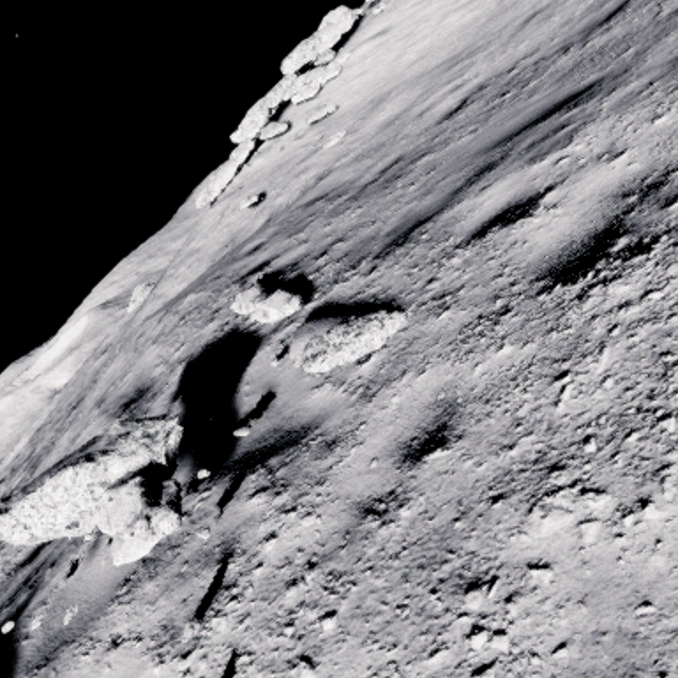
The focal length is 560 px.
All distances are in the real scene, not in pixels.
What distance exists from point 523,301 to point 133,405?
5.45 m

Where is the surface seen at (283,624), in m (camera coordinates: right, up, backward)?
(-0.24, -1.23, -2.45)

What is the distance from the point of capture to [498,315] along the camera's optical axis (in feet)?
10.4

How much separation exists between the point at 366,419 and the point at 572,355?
120 centimetres

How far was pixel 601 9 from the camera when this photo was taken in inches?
283

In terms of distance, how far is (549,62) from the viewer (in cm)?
700

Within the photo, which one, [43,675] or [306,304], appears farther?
[306,304]

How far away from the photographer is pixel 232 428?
432cm

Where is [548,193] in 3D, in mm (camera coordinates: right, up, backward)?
(1447, 1008, -3875)

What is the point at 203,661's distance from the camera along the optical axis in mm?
2597

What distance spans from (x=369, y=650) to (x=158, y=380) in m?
5.55

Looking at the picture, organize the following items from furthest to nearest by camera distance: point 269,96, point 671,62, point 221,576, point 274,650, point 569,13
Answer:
point 269,96 > point 569,13 > point 671,62 > point 221,576 > point 274,650

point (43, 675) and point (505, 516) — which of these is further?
point (43, 675)

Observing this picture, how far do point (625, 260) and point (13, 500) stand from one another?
4028mm

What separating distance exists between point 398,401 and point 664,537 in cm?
163

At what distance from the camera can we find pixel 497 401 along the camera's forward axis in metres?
2.65

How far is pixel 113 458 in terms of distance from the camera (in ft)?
12.1

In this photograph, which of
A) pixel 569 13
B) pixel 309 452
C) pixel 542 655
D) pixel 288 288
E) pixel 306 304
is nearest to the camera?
pixel 542 655

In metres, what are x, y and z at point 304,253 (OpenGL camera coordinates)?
(-0.41, 1.03, -6.77)

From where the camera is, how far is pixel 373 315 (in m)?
3.98

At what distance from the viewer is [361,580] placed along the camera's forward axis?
7.74ft

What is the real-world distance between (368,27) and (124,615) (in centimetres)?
1878
